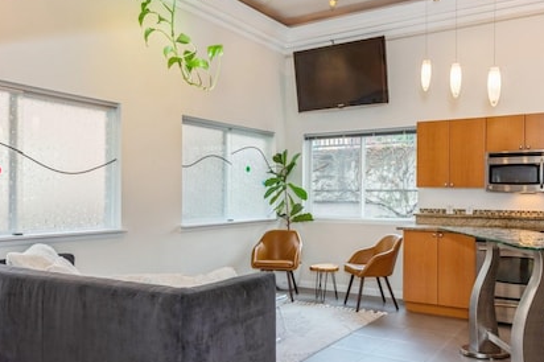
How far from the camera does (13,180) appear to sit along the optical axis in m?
3.89

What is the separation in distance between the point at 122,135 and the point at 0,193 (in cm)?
117

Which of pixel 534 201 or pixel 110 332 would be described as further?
pixel 534 201

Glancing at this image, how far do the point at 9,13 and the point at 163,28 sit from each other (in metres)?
1.57

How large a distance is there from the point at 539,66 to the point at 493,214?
1.72 metres

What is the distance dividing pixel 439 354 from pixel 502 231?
1.15m

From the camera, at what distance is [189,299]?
2408mm

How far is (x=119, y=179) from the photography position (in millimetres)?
4584

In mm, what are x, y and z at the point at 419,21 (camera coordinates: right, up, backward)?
(1837, 1972, -5733)

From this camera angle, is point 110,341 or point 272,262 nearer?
point 110,341

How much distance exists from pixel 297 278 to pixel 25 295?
4.31 m

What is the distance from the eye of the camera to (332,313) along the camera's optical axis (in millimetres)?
5106

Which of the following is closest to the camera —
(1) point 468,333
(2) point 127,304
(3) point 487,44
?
(2) point 127,304

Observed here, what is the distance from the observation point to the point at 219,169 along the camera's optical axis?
5.97m

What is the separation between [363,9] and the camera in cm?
616

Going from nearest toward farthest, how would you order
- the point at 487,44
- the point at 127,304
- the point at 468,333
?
the point at 127,304 < the point at 468,333 < the point at 487,44

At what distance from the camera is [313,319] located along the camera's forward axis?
16.0 feet

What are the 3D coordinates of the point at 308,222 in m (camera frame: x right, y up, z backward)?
(0.54, -0.61, -6.76)

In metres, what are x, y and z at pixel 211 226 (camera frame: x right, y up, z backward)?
(-0.71, -0.55, -5.64)

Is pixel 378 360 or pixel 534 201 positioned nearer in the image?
pixel 378 360

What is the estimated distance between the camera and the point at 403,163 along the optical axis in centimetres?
607

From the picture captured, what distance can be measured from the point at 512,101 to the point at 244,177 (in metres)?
3.45

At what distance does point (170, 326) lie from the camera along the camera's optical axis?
93.7 inches
